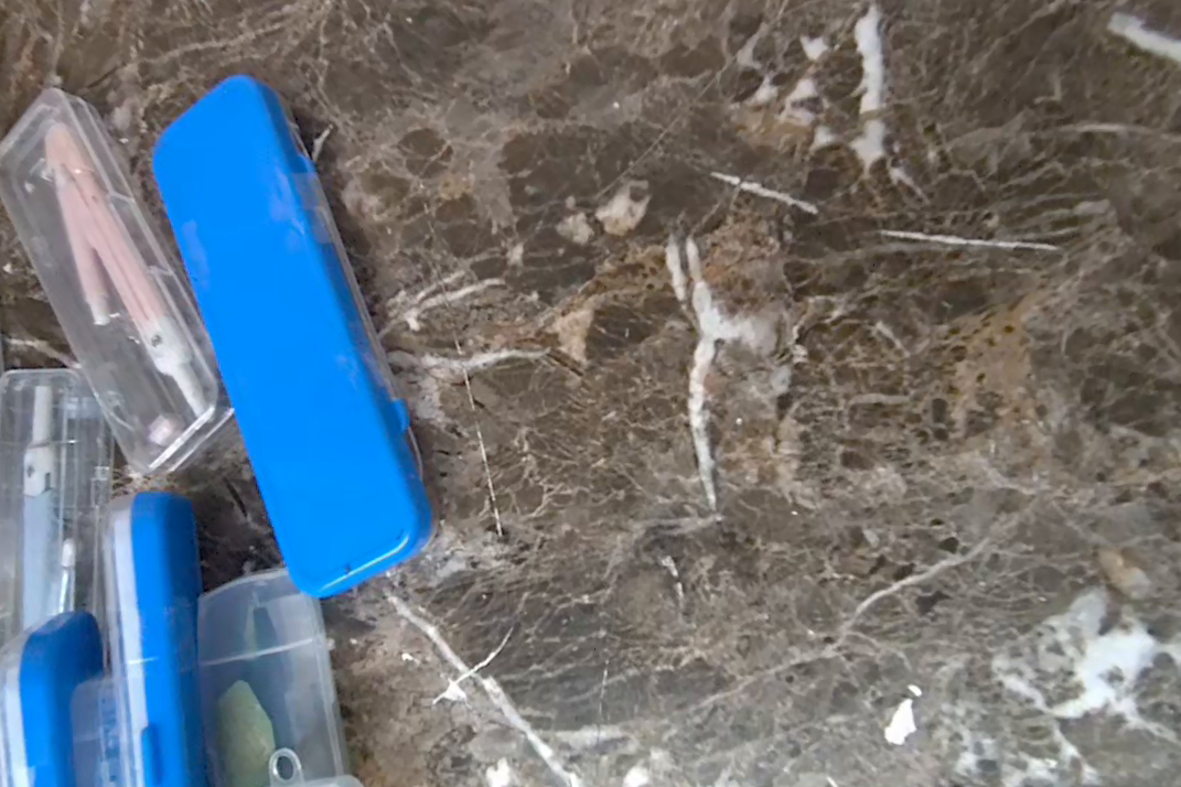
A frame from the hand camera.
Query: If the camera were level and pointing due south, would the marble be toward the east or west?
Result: west
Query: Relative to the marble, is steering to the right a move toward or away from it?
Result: toward
